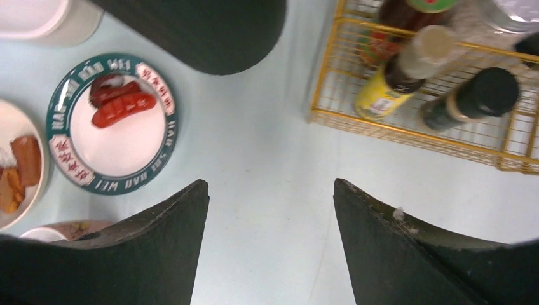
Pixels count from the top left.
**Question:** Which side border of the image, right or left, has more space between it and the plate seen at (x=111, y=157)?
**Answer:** right

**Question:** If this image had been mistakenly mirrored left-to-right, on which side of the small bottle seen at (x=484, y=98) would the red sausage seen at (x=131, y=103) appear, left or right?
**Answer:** right

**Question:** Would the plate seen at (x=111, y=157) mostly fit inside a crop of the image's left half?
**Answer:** yes

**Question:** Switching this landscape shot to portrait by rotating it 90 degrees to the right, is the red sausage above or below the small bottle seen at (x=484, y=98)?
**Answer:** above

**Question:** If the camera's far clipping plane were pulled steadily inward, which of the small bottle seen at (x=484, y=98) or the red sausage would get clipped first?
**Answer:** the red sausage

